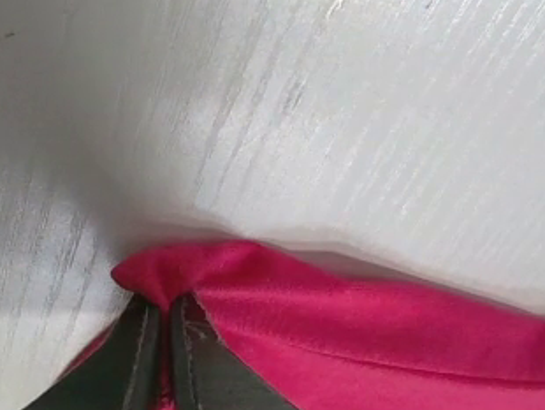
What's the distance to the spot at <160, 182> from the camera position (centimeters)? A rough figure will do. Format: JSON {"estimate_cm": 13}
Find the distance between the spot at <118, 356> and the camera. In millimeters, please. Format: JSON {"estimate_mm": 99}
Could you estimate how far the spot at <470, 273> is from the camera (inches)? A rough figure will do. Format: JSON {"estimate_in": 7}
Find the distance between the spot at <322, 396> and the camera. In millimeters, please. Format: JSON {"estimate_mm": 174}
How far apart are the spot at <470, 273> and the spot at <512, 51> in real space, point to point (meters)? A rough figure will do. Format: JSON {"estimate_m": 0.06}
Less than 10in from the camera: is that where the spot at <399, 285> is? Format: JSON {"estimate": true}
